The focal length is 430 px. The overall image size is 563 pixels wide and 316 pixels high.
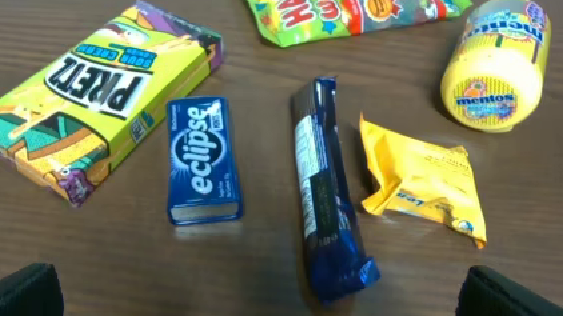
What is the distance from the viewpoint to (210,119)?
0.26m

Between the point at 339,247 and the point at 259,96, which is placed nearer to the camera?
the point at 339,247

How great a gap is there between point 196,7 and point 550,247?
308 mm

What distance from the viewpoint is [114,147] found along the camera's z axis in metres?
0.24

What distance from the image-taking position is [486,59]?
0.866 feet

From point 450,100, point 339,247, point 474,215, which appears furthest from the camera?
point 450,100

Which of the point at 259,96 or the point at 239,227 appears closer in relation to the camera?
the point at 239,227

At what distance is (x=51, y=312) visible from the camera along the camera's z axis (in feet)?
0.30

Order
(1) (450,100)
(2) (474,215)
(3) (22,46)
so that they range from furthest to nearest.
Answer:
(3) (22,46), (1) (450,100), (2) (474,215)

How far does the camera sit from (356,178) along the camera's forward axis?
0.882ft

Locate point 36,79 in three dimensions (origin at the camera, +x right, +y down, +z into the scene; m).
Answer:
(-0.152, -0.049, 0.258)

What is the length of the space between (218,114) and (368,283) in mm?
128

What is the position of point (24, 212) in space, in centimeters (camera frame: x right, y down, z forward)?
(-14.5, 3.1, 23.7)

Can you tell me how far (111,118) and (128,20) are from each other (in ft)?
0.29

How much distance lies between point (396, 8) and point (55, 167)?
0.28 metres

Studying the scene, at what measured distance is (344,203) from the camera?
22.8cm

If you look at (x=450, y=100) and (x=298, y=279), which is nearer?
(x=298, y=279)

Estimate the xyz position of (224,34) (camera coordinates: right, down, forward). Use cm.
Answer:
(-4.6, -10.1, 34.6)

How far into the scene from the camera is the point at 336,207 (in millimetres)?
223

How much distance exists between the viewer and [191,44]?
0.29m

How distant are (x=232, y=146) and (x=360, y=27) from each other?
166mm

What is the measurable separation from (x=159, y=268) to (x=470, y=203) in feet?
0.54

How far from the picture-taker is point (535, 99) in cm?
26.9
